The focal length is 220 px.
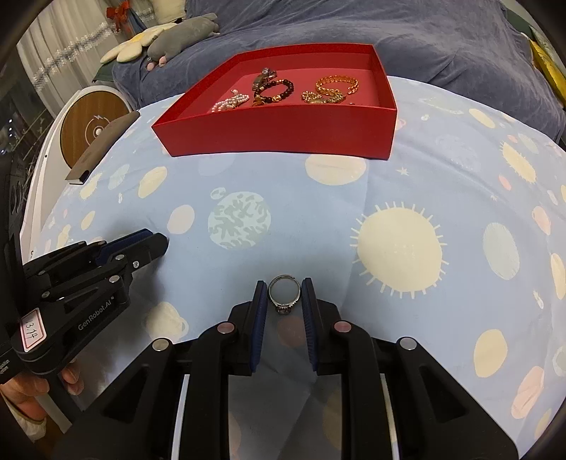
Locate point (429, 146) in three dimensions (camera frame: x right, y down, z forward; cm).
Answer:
(14.0, -7.9, 16.2)

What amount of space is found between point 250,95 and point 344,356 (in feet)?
1.069

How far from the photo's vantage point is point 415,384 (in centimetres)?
4.3

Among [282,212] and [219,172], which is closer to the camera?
[282,212]

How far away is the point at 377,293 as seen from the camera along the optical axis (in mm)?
116

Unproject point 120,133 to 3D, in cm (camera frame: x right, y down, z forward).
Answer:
(-35.3, -20.9, 33.9)

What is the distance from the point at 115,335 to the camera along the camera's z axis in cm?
12.8

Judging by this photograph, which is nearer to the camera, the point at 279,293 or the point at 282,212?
the point at 279,293

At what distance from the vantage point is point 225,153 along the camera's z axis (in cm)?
20.7

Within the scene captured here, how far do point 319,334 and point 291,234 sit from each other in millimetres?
80

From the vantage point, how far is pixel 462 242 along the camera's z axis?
0.381ft

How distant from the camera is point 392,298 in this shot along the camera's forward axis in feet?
0.367

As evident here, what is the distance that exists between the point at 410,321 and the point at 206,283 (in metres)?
0.132

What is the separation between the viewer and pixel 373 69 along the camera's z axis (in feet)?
0.784

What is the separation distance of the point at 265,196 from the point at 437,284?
13.8 centimetres

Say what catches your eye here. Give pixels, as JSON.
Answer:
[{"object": "silver ring", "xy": [284, 294]}]

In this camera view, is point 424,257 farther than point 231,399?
Yes

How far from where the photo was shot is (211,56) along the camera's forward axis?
0.628 meters
